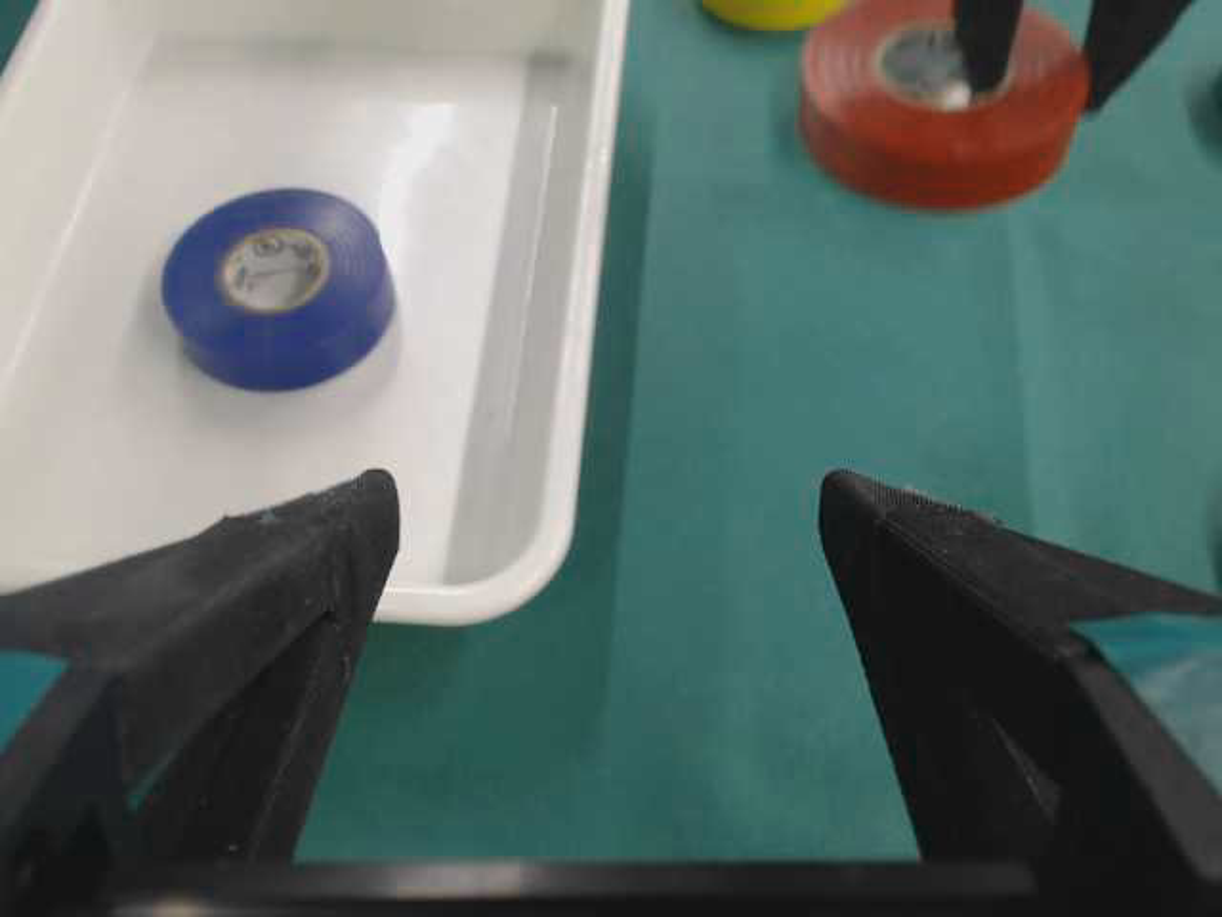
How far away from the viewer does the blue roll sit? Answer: 0.419 metres from the camera.
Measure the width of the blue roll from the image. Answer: Maybe 0.072 metres.
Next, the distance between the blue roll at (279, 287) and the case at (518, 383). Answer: My estimate is 0.090 metres.
